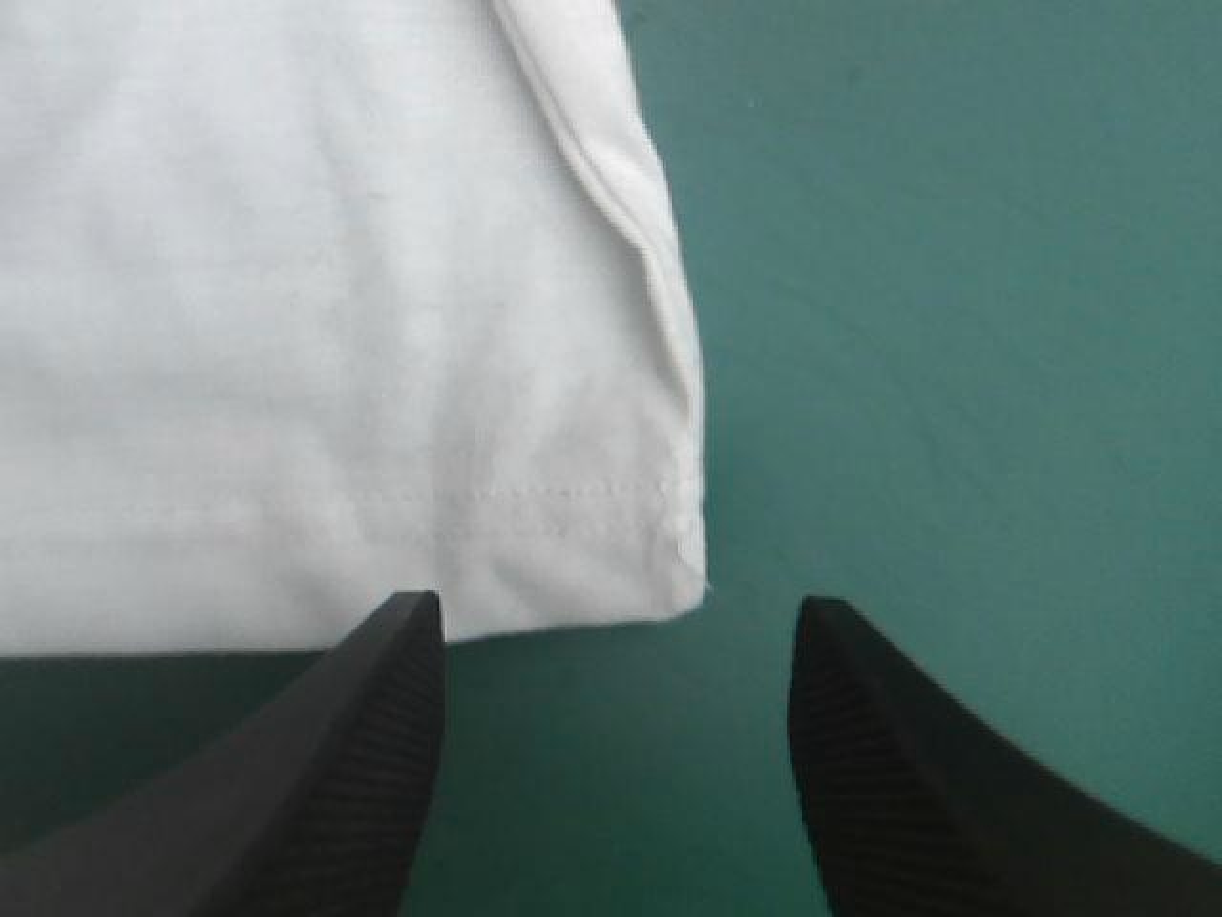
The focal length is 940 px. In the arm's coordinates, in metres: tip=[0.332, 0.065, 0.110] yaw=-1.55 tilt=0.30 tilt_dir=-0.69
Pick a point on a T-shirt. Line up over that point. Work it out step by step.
T-shirt: at (289, 325)
Where the gripper would land: (584, 597)
Gap right in the picture ≈ -0.043 m
Gap up in the picture ≈ 0.042 m
Picture right, in the arm's axes = (cos(yaw), sin(yaw)) = (cos(-1.55), sin(-1.55)) = (0.021, -1.000)
Picture up, in the arm's axes = (-sin(yaw), cos(yaw)) = (1.000, 0.021)
Move = gap right × picture right + gap up × picture up = -0.043 × (0.021, -1.000) + 0.042 × (1.000, 0.021) = (0.041, 0.044) m
Target = tip + move = (0.332, 0.065) + (0.041, 0.044) = (0.373, 0.109) m
Distance to move = √(0.041² + 0.044²) = 0.060 m
Lined up already (within 0.02 m)? 0.060 ≥ 0.02, so no
